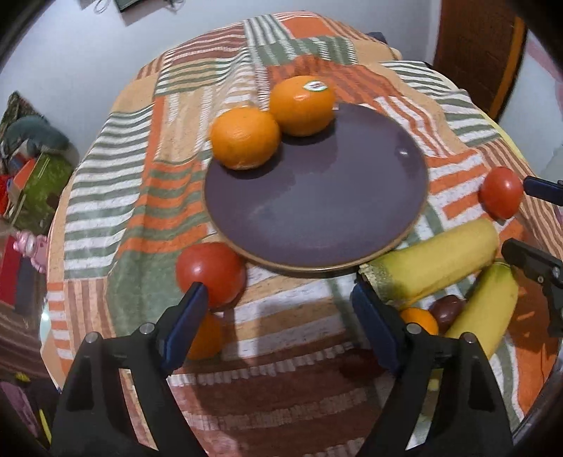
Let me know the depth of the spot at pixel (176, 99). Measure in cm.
29.4
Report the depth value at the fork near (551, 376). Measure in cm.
not in this picture
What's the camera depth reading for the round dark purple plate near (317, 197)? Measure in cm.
16.6
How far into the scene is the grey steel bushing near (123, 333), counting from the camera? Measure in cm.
grey steel bushing not found
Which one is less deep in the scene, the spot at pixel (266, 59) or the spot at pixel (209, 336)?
spot at pixel (209, 336)
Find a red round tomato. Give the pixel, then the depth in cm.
(210, 272), 12.2 cm
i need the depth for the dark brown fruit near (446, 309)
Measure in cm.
9.5
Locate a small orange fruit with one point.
(206, 338)
